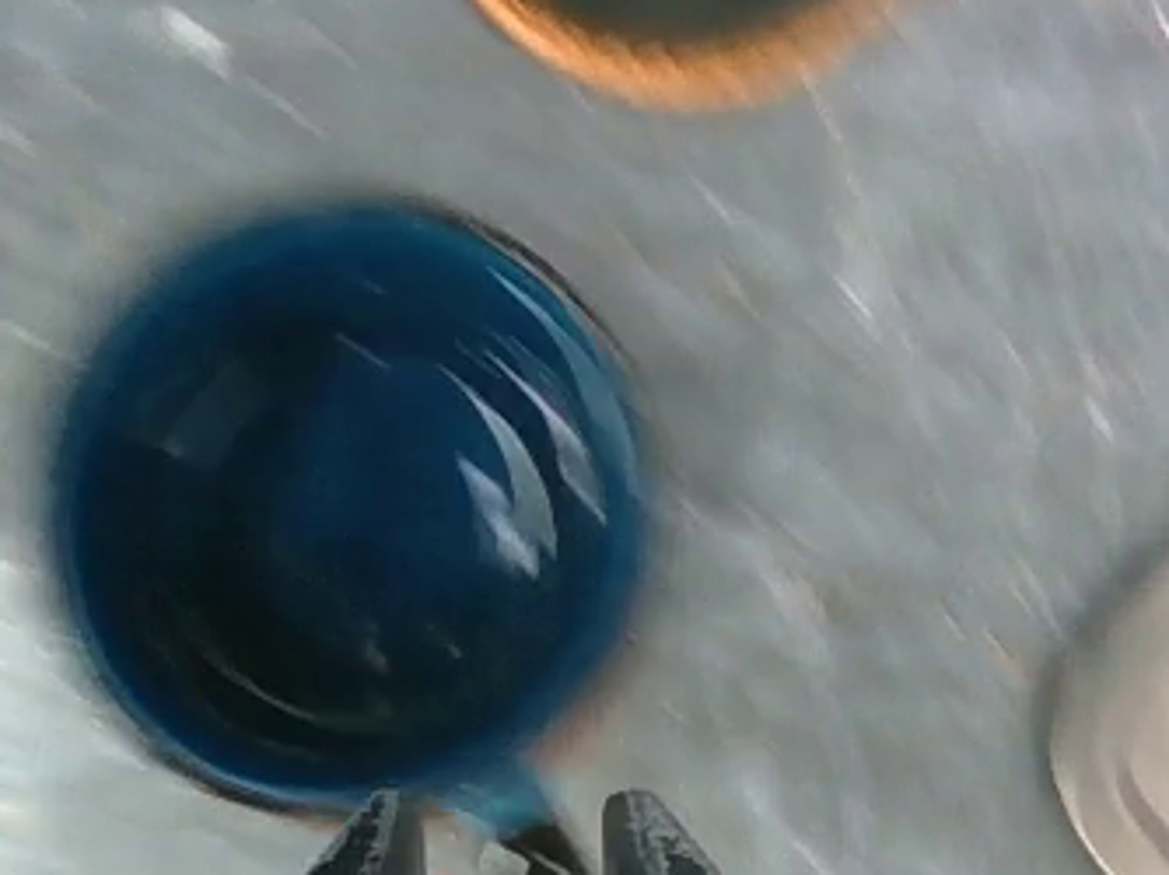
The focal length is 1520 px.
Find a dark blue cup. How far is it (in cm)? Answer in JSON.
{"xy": [344, 498], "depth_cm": 29.4}
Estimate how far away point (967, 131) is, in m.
0.316
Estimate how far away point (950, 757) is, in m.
0.317
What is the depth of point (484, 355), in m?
0.238
